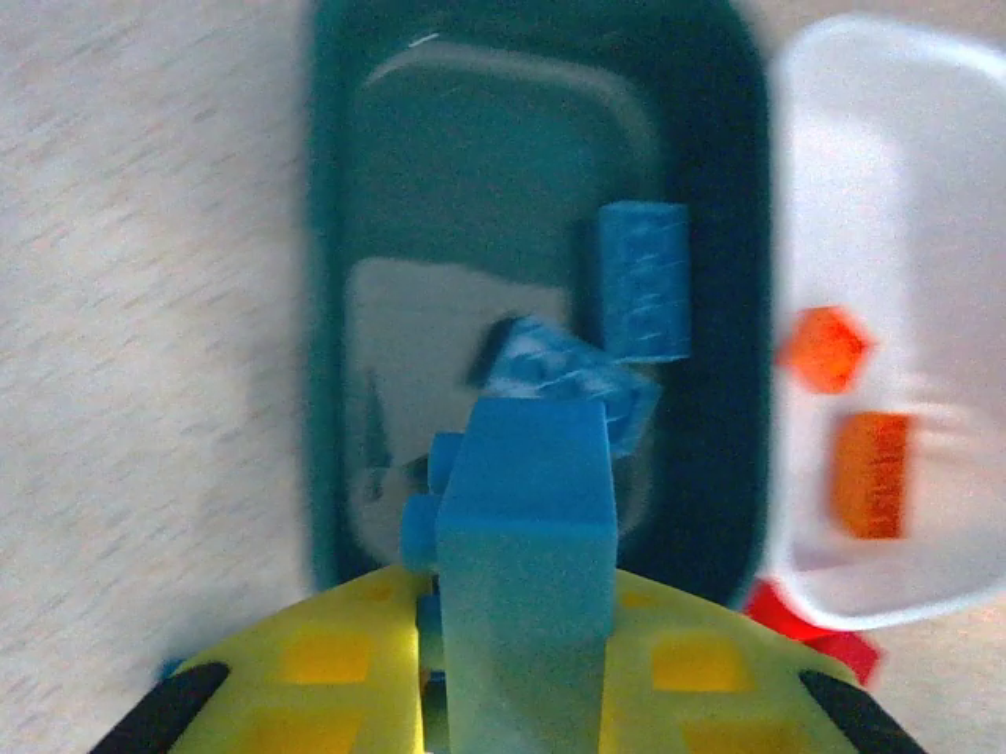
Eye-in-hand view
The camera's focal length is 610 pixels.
What's the minimum gripper opening that fits around the orange lego @ x=826, y=349?
A: 53 mm
B: 37 mm
Answer:
B: 37 mm
I'm wondering how far the light blue lego @ x=640, y=234 is from the orange lego @ x=826, y=349.
A: 118 mm
B: 472 mm
C: 943 mm
D: 236 mm
Answer:
A: 118 mm
what length is the light blue lego @ x=640, y=234
A: 38 mm
B: 202 mm
C: 116 mm
D: 66 mm
Answer:
D: 66 mm
Which of the light blue lego @ x=640, y=234 or the orange lego @ x=826, y=349 is the shorter distance from the camera?
A: the light blue lego
B: the orange lego
Answer:
A: the light blue lego
